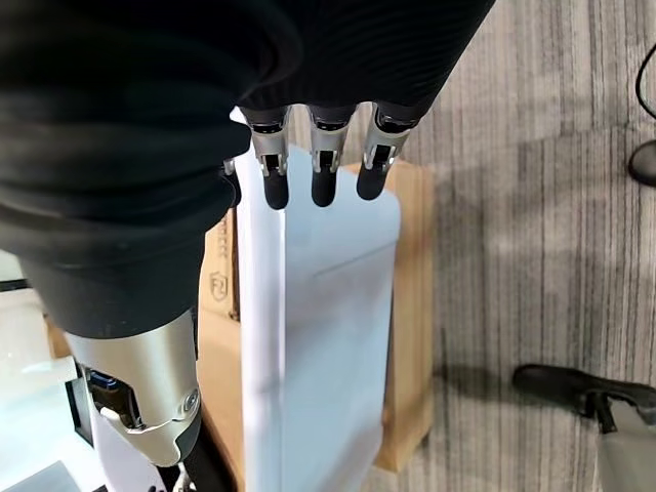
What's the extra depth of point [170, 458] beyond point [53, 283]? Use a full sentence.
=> The depth of point [170, 458] minus the depth of point [53, 283] comes out to 4.2 centimeters.
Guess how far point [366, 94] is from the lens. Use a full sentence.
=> Point [366, 94] has a depth from the camera of 8.1 centimeters.
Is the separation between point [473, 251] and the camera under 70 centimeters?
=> yes
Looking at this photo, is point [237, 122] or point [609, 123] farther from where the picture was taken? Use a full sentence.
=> Out of point [237, 122] and point [609, 123], the one further from the camera is point [609, 123].
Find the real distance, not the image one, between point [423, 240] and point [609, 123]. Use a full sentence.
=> Between point [423, 240] and point [609, 123], the distance is 30.1 centimeters.
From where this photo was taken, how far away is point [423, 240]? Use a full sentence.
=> Relative to the camera, point [423, 240] sits at a depth of 55.1 centimeters.
